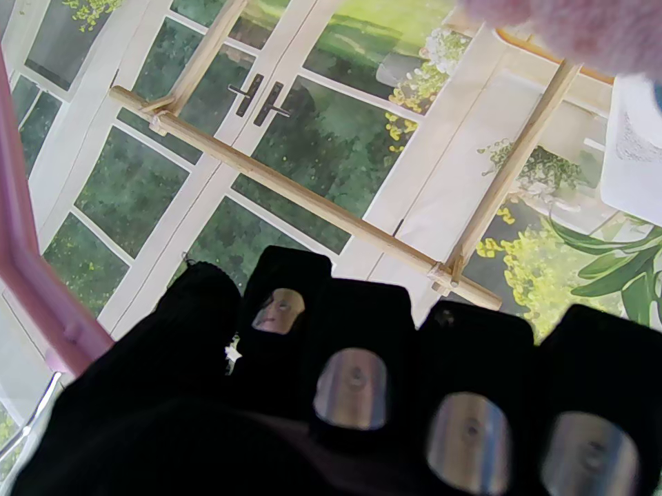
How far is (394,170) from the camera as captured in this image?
506mm

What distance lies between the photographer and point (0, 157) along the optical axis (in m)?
0.147

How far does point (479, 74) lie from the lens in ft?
1.608

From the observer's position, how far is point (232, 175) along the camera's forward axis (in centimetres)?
57.5

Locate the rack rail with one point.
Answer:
(298, 196)

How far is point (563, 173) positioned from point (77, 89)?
2.731 ft

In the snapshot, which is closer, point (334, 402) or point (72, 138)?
point (334, 402)

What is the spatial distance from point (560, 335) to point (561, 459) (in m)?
0.027

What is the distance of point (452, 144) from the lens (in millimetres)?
486

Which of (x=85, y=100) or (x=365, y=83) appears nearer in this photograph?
(x=365, y=83)

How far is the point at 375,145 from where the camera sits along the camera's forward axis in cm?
51.9

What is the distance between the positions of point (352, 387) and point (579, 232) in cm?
46.7

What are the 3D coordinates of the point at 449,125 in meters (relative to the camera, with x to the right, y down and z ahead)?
(0.152, -0.157, 0.491)

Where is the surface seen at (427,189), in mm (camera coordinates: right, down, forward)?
(124, -75, 488)

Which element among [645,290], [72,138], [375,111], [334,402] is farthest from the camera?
[72,138]

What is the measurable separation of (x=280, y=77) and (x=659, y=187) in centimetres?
50.7

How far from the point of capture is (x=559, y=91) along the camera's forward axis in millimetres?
321

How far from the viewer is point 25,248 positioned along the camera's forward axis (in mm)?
144
